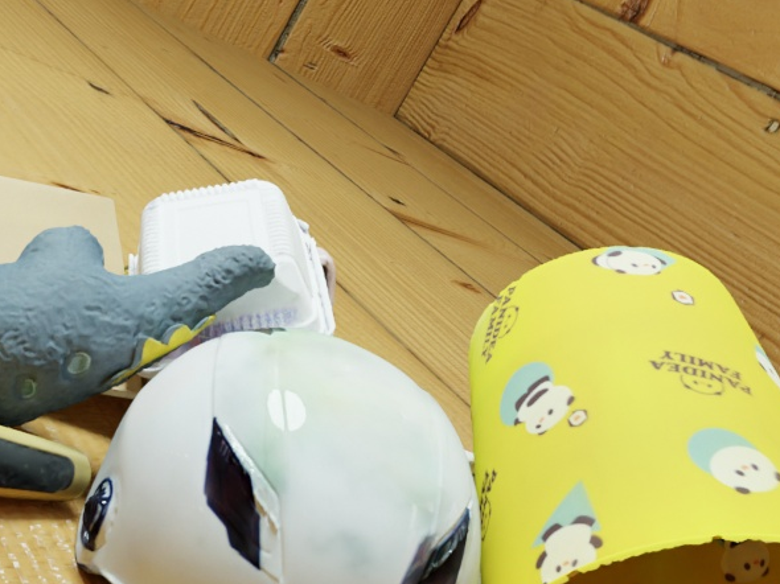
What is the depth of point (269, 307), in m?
0.802
